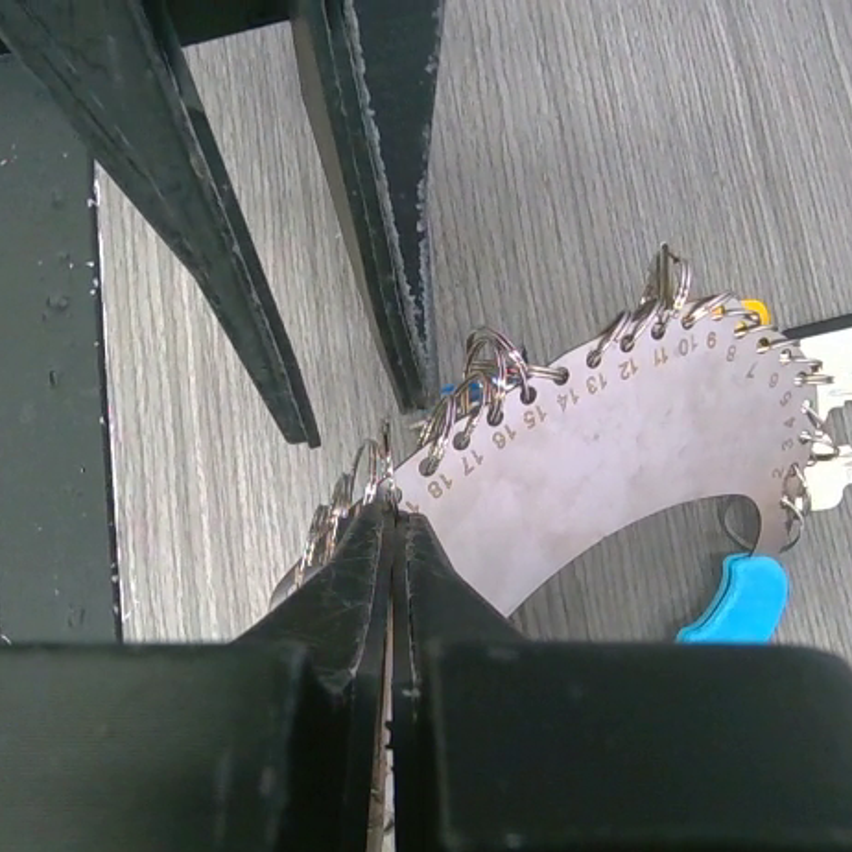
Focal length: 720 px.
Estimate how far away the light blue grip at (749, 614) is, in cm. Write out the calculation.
Actual span ≈ 1.9 cm
Opposite edges: (716, 594), (774, 630)
Span in pixels = √((774 − 716)² + (630 − 594)²) = 68 px
Distance = focal length × actual span / span in pixels = 720 × 1.9 / 68 = 20.1 cm
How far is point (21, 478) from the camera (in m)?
0.238
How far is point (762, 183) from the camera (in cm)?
23.7
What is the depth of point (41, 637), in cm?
23.0
